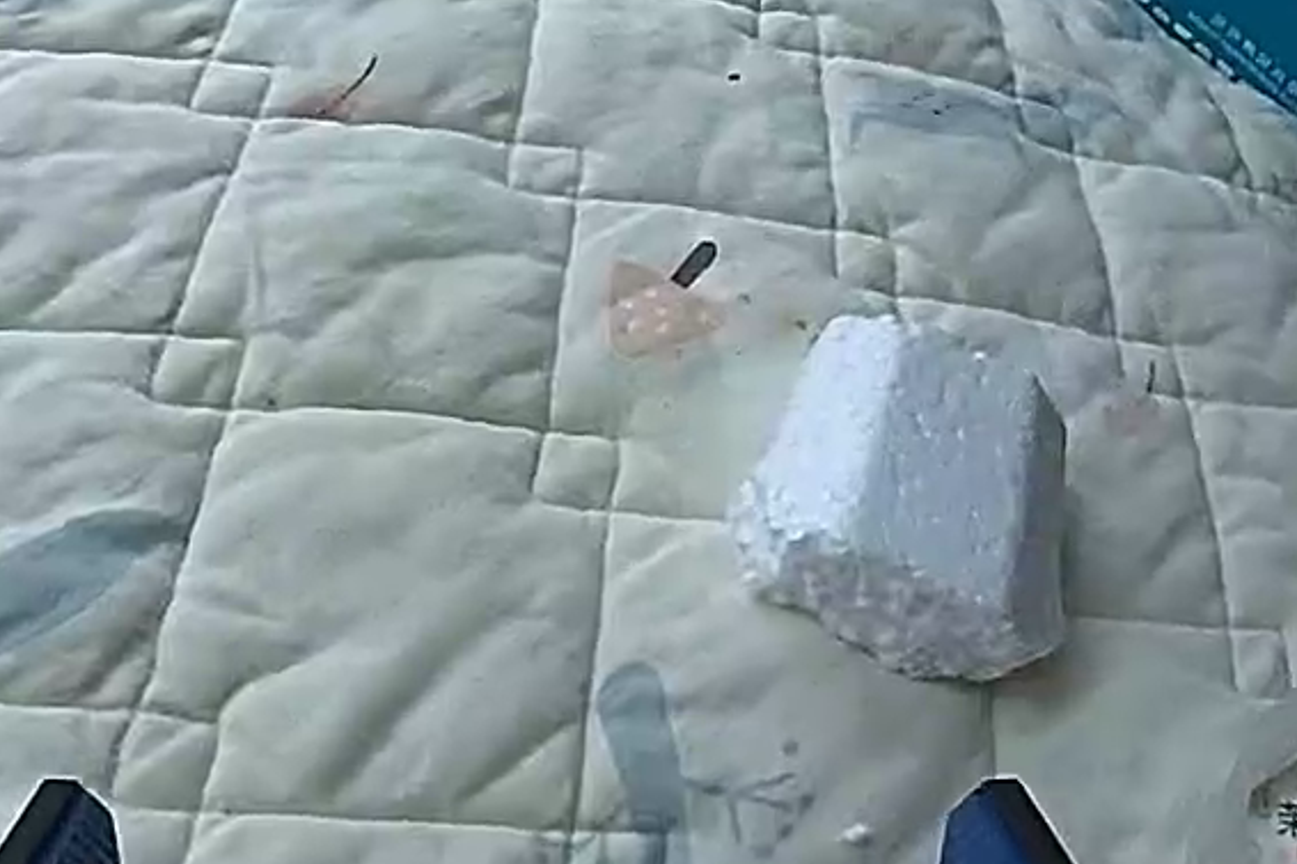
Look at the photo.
> Find the true width of the white foam block. I need it in mm.
59
> Checking: how far is the white foam block from my camera right now? I need it in mm.
241
